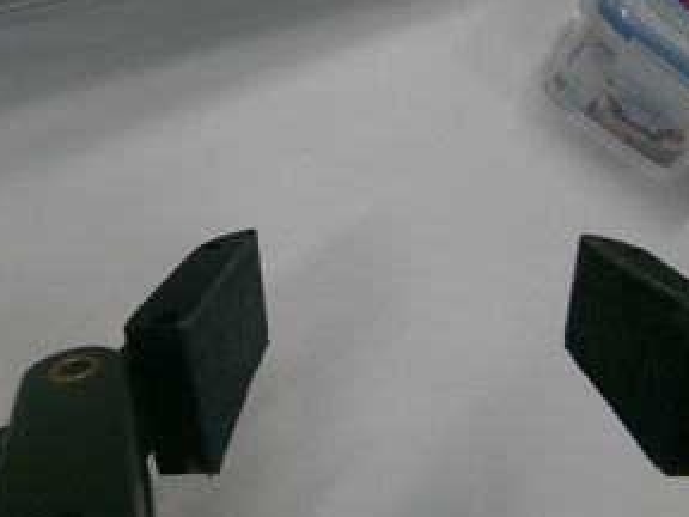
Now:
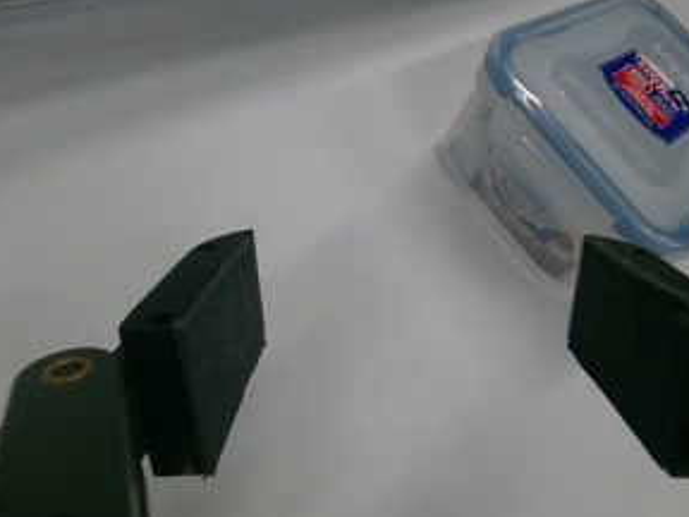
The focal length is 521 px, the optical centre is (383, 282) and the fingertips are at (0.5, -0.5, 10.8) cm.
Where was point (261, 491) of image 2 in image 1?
[266, 491]
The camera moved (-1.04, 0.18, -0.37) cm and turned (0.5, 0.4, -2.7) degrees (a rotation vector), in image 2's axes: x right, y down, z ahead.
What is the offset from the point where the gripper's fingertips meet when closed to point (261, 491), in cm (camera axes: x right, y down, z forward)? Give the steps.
Same point in image 1: (266, 491)
Lens distortion: small
Without the rotation = (266, 491) rotated by (-0.5, -0.4, 2.7) degrees = (252, 491)
Parallax in x = 252 - 261 = -9 px, too small to triangulate
Depth ≈ 13.0 cm
Right of the camera = (x - centre x) · depth / focal length = (261 - 383) · 13.0 / 521 = -3.0 cm
Down from the camera = (y - centre y) · depth / focal length = (491 - 282) · 13.0 / 521 = 5.2 cm
Offset = (right, down, depth) - fingertips = (-3.0, 5.2, 13.0) - (0.5, -0.5, 10.8) = (-3.5, 5.7, 2.2) cm
Would the fingertips close on that exact spot? no
